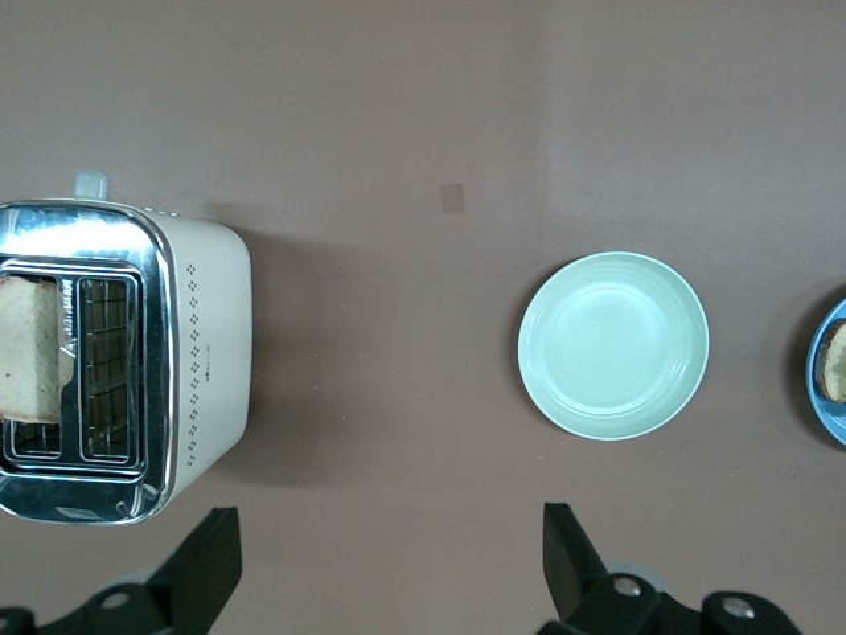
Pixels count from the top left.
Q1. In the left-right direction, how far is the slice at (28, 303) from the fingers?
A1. 0.278 m to the left.

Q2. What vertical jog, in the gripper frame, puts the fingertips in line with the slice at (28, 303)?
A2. 0.058 m up.

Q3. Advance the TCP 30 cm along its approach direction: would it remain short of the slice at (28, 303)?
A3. No.

